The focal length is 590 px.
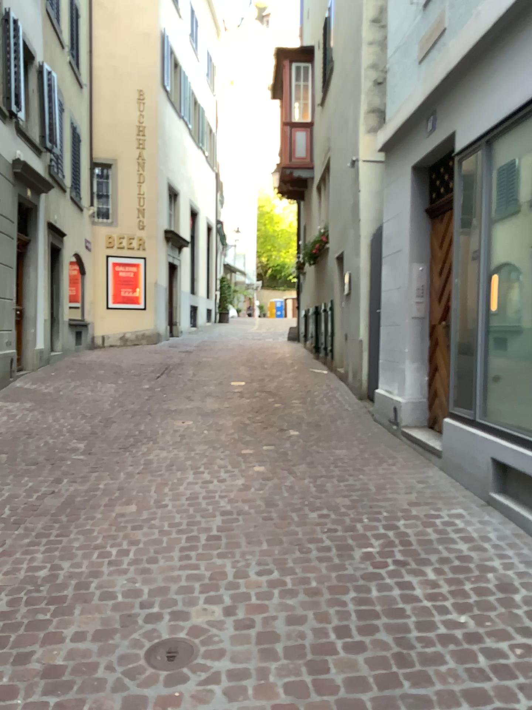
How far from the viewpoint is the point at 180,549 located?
3037 mm

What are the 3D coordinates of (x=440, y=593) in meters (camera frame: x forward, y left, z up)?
(2.53, -0.76, -1.06)

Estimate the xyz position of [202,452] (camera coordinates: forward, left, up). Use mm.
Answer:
(4875, 520, -871)

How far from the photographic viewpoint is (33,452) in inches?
189

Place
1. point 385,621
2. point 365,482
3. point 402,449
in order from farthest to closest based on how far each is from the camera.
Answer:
point 402,449 → point 365,482 → point 385,621

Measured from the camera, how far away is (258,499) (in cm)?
375

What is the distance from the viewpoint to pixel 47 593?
263cm

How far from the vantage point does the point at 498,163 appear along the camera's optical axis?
3584mm

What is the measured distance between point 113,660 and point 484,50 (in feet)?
13.0

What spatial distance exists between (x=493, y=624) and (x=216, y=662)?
42.8 inches

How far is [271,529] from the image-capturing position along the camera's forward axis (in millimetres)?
3264

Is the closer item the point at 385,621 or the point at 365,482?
the point at 385,621

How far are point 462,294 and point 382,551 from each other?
194cm

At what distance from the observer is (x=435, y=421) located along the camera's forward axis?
484cm

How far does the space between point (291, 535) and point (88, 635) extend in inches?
48.0

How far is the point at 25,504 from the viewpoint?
3703 millimetres

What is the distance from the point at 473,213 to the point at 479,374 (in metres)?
1.06

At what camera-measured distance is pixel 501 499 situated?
349 cm

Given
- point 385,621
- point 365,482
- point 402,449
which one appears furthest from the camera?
point 402,449

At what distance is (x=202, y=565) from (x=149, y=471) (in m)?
1.61

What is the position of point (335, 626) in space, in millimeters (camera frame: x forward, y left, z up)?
(2311, -277, -1101)
